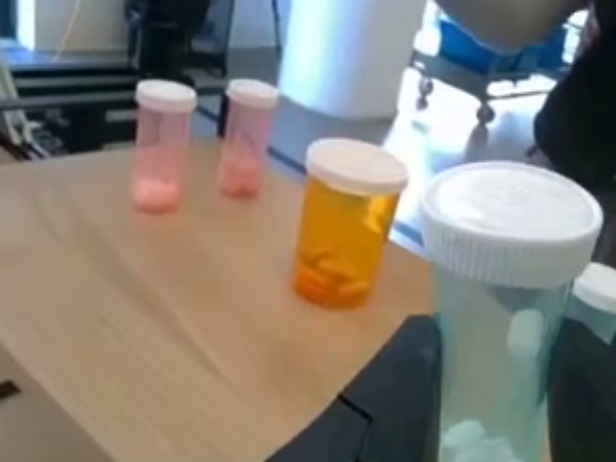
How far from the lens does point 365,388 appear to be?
0.255ft

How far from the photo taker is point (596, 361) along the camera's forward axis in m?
0.080

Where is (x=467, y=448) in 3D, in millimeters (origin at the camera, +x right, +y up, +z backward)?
(26, -35, -106)

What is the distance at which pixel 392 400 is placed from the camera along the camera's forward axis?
0.241ft

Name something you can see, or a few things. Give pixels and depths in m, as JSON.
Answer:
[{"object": "greenish bottle", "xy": [502, 346], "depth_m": 0.094}]

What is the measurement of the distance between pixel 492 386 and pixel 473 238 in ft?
0.082

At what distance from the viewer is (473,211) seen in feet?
0.298

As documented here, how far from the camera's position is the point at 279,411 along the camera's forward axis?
0.272m

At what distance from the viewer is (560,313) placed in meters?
0.096

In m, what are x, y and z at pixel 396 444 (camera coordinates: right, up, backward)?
(0.009, -0.020, -0.064)

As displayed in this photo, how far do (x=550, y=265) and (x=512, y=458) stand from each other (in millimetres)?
39

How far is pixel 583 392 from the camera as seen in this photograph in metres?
0.075

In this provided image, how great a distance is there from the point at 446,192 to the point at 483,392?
3.1 centimetres

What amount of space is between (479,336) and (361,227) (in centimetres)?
20.7

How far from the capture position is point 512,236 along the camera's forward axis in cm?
8.6
